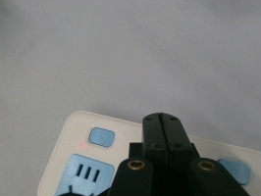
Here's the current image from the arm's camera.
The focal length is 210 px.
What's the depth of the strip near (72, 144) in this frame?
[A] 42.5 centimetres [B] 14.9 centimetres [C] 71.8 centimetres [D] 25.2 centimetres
[B]

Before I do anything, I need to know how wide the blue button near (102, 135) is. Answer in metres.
0.012 metres

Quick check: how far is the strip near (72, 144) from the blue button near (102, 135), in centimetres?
2.3 centimetres

